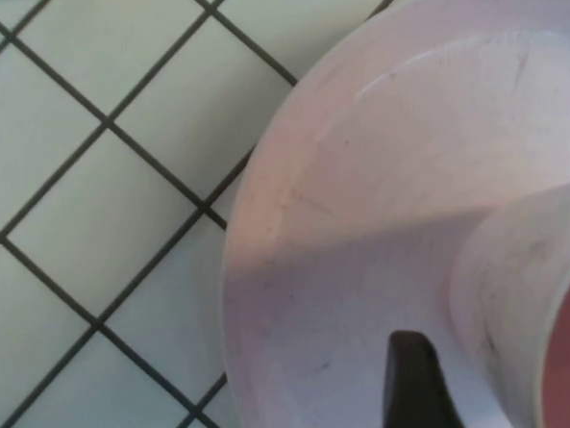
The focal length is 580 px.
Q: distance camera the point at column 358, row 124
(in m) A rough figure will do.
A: 0.20 m.
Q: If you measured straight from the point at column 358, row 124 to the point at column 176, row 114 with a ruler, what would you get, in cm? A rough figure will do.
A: 7 cm.
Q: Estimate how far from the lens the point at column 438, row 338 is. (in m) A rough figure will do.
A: 0.20 m.
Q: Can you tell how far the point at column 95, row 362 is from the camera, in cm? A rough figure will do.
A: 22 cm.
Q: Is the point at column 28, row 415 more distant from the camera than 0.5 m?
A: No.
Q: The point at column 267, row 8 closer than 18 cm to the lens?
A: No.
